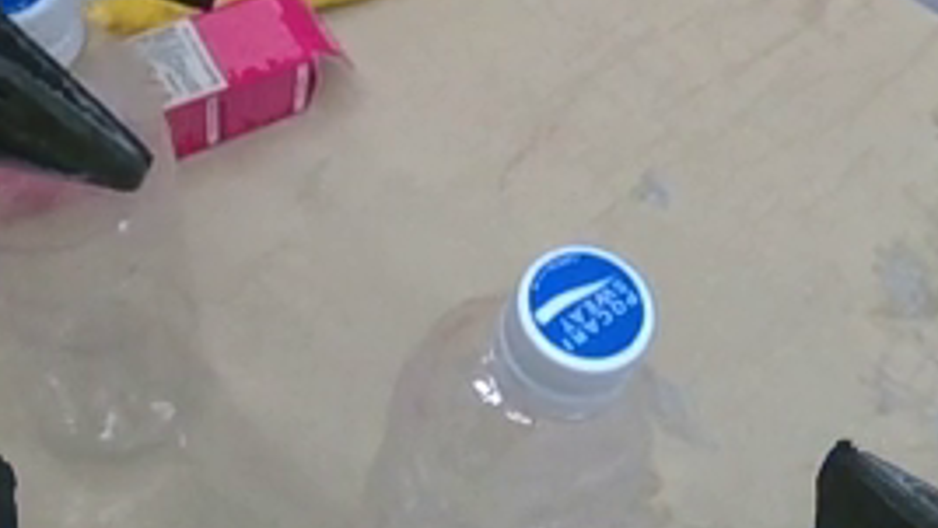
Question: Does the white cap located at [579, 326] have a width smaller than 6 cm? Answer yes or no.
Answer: Yes.

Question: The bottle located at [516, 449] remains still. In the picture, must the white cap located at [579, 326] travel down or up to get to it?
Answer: Down.

